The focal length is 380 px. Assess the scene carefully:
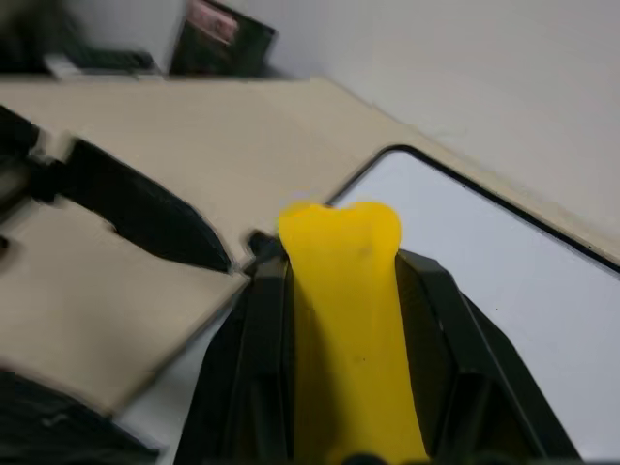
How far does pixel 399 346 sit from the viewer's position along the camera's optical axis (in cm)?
8.9

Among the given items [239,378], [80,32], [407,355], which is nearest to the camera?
[239,378]

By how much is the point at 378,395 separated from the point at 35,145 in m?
0.142

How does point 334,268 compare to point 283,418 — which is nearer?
point 283,418

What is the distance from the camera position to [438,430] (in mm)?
69

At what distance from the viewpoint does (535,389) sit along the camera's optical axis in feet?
0.200

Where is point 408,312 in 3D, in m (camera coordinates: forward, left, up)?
(0.087, -0.024, -0.018)

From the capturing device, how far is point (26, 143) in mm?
133

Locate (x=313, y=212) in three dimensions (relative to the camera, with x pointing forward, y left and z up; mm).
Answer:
(100, -2, 5)

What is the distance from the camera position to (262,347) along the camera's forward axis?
65mm

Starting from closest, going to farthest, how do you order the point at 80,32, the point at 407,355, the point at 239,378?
the point at 239,378, the point at 407,355, the point at 80,32

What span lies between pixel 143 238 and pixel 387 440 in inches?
4.41

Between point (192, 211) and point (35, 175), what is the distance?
5.6 centimetres

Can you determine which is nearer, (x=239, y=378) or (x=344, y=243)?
(x=239, y=378)

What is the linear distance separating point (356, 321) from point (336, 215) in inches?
1.07

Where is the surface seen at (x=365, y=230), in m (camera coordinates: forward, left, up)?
(0.098, -0.016, 0.001)

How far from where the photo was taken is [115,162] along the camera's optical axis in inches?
5.56

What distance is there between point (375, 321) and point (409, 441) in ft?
0.086

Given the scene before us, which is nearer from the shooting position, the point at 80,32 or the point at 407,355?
the point at 407,355

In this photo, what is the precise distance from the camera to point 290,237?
9.8 cm

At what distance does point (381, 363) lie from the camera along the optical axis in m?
0.087

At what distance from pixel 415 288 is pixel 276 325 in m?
0.032

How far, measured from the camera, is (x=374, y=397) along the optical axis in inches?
3.34
